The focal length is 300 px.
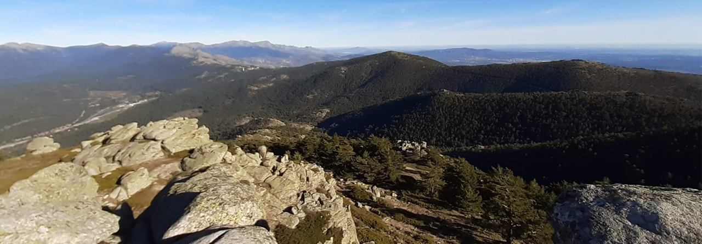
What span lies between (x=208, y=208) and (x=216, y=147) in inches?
720

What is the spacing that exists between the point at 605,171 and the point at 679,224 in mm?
79619

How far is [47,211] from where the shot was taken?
20062 mm

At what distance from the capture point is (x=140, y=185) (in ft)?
90.1

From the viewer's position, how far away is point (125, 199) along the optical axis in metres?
25.8

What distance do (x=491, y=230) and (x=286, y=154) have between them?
31428 mm

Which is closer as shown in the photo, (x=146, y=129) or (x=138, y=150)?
(x=138, y=150)

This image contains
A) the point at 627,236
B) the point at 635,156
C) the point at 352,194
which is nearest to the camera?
the point at 627,236

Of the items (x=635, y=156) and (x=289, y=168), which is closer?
(x=289, y=168)

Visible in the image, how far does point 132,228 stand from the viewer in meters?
22.5

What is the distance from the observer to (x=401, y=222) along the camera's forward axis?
128ft

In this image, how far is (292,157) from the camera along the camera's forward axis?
199 feet

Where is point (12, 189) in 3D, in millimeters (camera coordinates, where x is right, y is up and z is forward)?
(-24041, -4797, 21594)

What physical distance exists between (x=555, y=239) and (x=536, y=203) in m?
25.3

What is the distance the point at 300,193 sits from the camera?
31.6 m

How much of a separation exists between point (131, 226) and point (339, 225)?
1607 cm

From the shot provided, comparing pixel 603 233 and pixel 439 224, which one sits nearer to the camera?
pixel 603 233

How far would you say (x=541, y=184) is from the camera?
7881 cm

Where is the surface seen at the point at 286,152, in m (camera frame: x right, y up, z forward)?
(-13.12, -6.25, 61.84)

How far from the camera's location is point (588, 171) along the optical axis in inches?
3130

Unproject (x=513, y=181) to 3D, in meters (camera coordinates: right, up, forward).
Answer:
(20.08, -7.34, 37.62)

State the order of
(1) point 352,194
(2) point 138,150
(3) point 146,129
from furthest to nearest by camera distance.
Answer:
(1) point 352,194 > (3) point 146,129 > (2) point 138,150

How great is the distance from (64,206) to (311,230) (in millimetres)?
17295
